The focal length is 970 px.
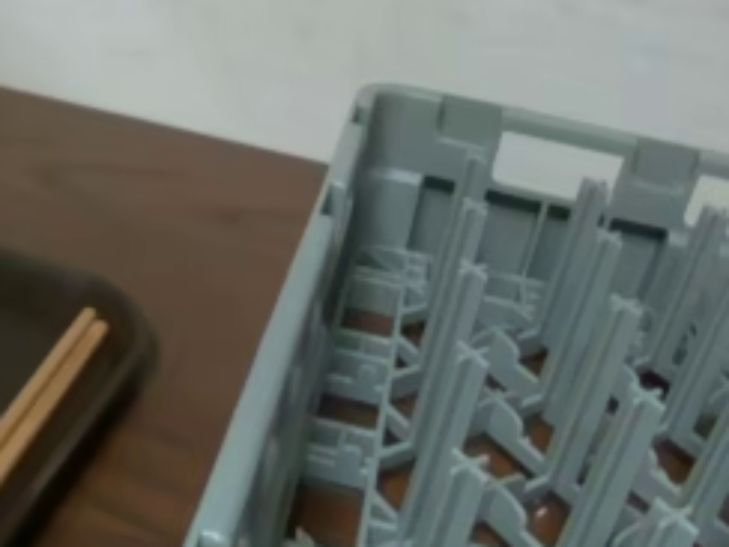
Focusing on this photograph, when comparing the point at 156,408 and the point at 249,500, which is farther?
the point at 156,408

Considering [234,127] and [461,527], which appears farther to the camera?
[234,127]

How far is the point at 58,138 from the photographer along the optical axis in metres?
0.571

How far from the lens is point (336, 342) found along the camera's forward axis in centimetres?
43.1

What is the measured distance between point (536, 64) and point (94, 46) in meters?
0.275

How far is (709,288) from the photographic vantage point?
499 mm

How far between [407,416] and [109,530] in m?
0.138

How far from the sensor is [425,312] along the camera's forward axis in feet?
1.524

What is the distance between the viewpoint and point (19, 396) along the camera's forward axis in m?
0.346

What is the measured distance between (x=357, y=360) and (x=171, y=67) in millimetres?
277

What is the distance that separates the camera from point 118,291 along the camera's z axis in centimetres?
43.0

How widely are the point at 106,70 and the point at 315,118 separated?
5.48 inches

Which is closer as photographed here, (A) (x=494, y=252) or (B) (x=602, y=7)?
(A) (x=494, y=252)

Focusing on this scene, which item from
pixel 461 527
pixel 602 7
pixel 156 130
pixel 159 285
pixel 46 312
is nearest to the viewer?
pixel 461 527

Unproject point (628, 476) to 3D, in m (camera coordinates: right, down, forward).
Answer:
(0.080, 0.062, 0.303)

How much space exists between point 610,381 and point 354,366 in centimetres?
11.0

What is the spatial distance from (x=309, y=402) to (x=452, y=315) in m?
0.061

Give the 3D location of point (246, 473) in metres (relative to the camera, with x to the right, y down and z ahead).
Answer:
(-0.027, 0.044, 0.214)

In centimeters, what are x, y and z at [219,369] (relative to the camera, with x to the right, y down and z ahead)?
(-6.2, 4.0, 40.7)

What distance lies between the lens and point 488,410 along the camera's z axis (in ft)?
1.309

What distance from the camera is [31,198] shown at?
50.3 centimetres

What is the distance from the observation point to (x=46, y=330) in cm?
39.9

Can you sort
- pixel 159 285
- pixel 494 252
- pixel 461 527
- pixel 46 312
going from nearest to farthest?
1. pixel 461 527
2. pixel 46 312
3. pixel 159 285
4. pixel 494 252
